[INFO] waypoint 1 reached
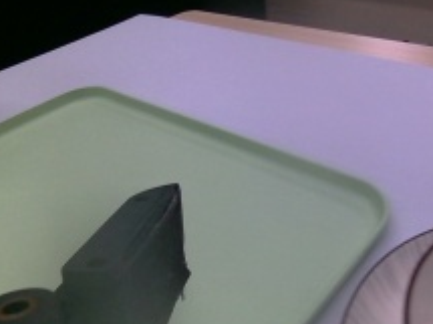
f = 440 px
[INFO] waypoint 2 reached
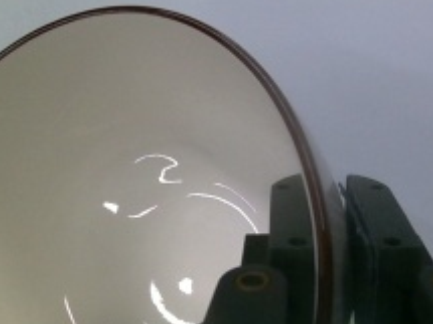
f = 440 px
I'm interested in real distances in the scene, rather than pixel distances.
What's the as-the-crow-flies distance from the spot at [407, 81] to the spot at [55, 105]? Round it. Approximately 18cm.
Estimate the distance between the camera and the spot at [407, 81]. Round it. 24cm from the camera.
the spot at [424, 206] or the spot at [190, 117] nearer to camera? the spot at [190, 117]
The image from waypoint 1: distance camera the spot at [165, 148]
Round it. Depth: 39cm.
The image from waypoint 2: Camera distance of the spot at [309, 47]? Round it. Close to 28cm.
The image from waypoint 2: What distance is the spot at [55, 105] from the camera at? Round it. The depth is 15cm.
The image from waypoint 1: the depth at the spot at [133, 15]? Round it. Looks like 104cm.
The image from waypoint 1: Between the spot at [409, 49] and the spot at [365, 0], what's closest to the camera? Closer: the spot at [409, 49]
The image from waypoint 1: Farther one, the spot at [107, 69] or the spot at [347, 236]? The spot at [107, 69] lies farther out.
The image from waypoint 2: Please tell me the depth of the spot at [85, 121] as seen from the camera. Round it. The spot at [85, 121] sits about 15cm away.
